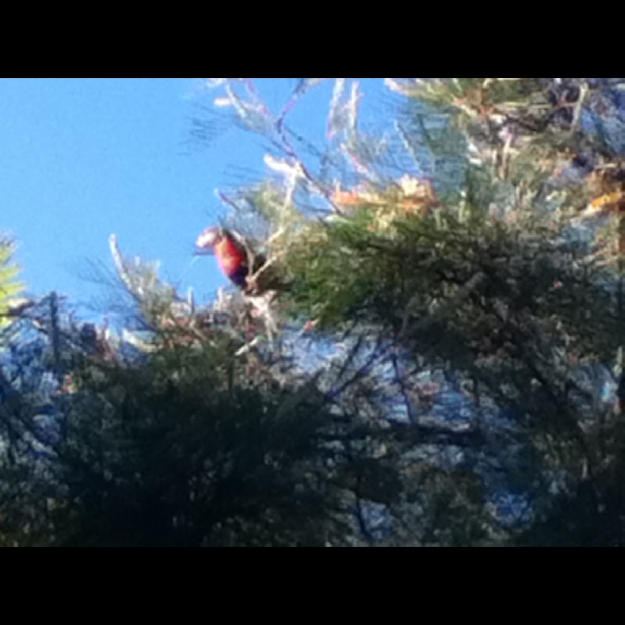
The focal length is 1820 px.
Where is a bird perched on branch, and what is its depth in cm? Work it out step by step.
Pixel: (239, 261)
Edges: (203, 231), (278, 290)
Span in the image = √((278 − 203)² + (290 − 231)²) = 95 px
Actual span ≈ 18.0 cm
Distance = focal length × actual span / span in the image = 1820 × 18.0 / 95 = 344.8 cm
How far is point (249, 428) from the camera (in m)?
3.11
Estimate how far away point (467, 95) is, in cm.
336.6
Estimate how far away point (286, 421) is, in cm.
312.9
